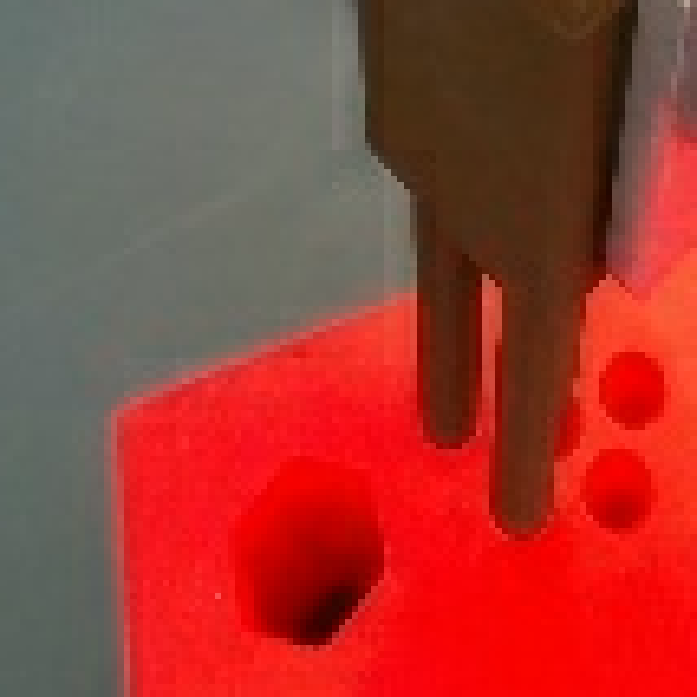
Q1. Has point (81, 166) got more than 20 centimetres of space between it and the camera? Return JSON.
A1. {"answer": true}

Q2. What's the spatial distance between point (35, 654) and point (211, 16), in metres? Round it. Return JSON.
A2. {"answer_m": 0.19}

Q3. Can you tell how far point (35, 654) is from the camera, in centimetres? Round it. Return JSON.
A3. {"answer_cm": 28}

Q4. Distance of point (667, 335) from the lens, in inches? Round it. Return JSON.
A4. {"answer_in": 9}

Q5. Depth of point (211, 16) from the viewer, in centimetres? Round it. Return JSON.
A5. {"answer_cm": 39}

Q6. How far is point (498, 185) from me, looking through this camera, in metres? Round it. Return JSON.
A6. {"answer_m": 0.13}

